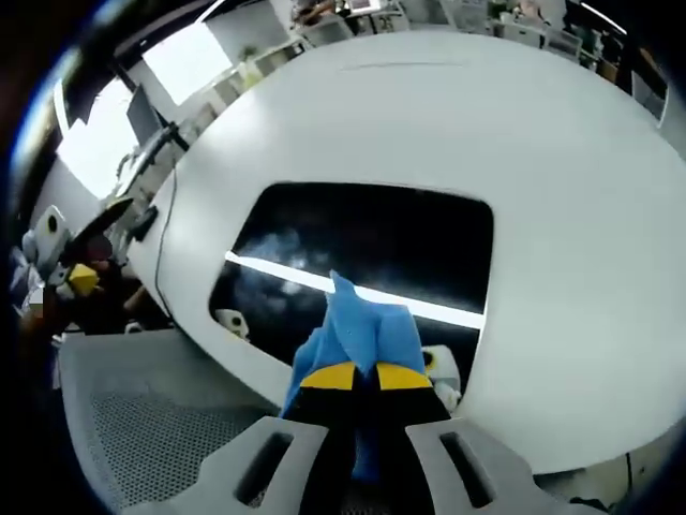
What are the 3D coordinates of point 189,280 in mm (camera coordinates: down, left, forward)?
(22, 201, 222)

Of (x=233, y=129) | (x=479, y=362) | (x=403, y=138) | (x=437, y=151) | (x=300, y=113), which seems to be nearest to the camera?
(x=479, y=362)

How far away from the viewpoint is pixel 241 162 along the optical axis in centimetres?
29.5

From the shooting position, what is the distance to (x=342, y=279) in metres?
0.13

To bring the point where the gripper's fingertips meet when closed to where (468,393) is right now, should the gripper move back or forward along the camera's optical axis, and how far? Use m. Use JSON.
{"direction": "back", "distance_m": 0.021}

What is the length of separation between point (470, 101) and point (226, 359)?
0.41 m

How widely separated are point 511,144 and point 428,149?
9.7 cm

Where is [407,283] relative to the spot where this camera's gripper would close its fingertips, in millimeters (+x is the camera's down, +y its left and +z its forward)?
(-42, -24, 16)

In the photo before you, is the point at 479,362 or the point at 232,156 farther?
the point at 232,156

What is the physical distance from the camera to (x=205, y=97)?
93.51 inches

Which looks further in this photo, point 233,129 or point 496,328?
point 233,129

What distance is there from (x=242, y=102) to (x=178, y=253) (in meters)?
0.57

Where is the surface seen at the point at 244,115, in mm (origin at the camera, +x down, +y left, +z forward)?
(-368, 272, 427)

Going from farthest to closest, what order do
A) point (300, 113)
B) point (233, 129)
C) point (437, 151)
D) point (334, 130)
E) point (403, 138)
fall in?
1. point (233, 129)
2. point (300, 113)
3. point (334, 130)
4. point (403, 138)
5. point (437, 151)

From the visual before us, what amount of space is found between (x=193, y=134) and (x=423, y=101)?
4.09 metres

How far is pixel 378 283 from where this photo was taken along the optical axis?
0.492 feet

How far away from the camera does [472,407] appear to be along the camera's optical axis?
0.337 ft

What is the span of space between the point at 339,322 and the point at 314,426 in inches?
2.32

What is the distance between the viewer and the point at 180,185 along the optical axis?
1.236 feet

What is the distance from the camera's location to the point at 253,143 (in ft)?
1.04

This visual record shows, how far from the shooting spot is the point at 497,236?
0.460 feet

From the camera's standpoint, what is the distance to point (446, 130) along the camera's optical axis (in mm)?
200

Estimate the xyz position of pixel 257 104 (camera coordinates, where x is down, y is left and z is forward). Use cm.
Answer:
(-40.5, 24.6, 43.6)

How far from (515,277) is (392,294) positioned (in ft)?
0.29

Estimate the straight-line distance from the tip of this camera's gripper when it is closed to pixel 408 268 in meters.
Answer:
0.06

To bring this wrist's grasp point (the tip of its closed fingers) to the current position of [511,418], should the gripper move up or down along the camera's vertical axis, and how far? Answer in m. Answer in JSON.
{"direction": "down", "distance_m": 0.042}

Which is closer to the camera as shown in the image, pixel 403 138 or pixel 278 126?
pixel 403 138
